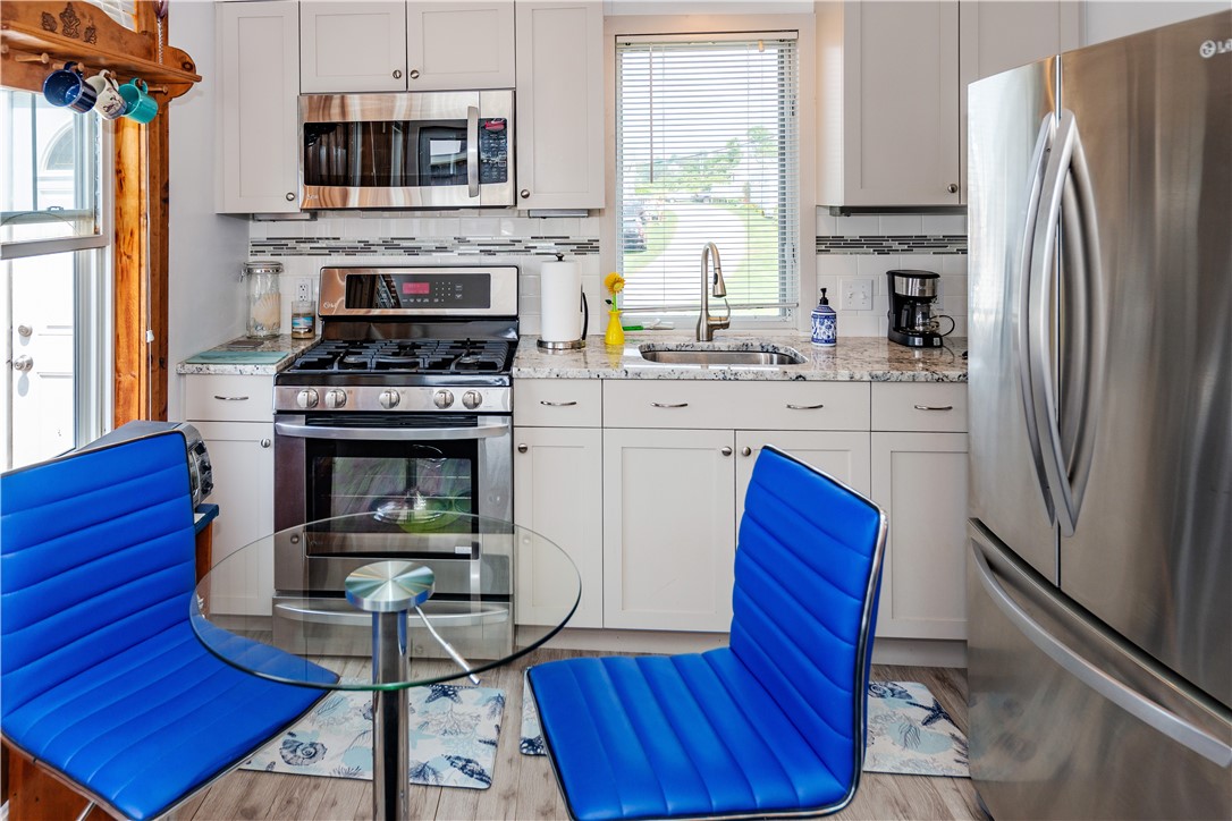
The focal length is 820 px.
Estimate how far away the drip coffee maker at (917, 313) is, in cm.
294.3
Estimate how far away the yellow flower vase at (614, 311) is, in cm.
300.9
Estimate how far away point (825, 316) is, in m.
2.89
